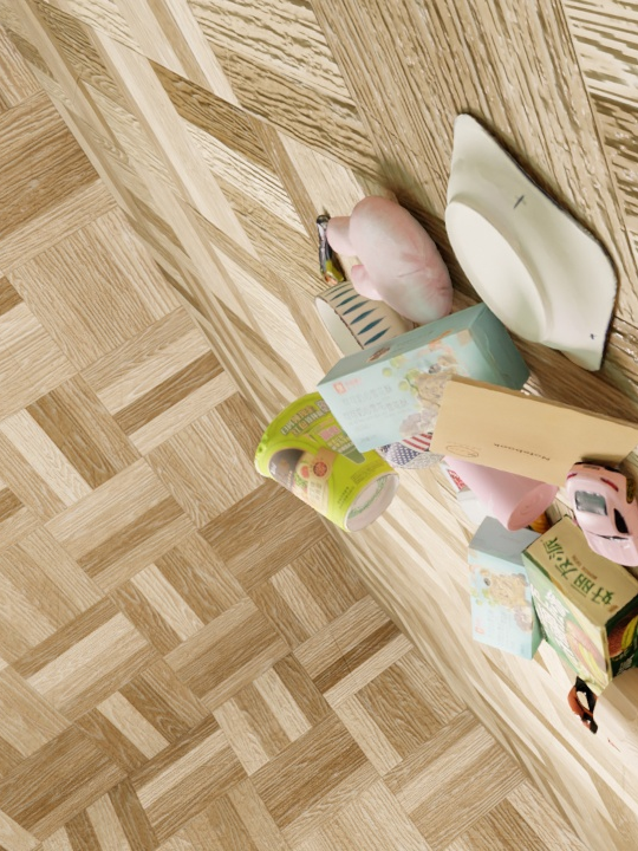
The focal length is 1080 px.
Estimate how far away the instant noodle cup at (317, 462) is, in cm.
112.4
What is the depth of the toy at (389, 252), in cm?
93.0
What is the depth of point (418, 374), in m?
0.88
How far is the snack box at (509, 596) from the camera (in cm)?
117.7
